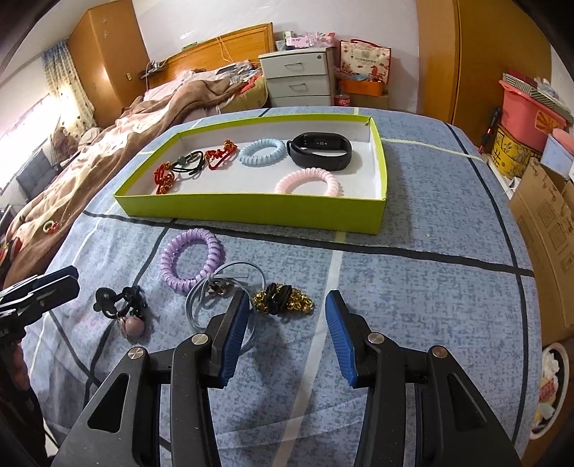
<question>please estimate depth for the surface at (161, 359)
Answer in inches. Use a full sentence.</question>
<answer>The estimated depth of the surface at (161, 359) from the camera is 2.6 in.</answer>
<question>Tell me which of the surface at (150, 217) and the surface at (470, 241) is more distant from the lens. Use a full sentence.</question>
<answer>Of the surface at (150, 217) and the surface at (470, 241), the one farther from the camera is the surface at (150, 217).</answer>
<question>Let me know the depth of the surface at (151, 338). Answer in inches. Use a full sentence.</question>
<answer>From where the picture was taken, the surface at (151, 338) is about 4.8 in away.</answer>
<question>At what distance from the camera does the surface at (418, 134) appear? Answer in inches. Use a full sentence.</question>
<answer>From the viewpoint of this photo, the surface at (418, 134) is 9.0 in away.</answer>
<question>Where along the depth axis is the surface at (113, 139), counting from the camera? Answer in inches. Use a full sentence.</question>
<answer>From the viewpoint of this photo, the surface at (113, 139) is 35.2 in away.</answer>
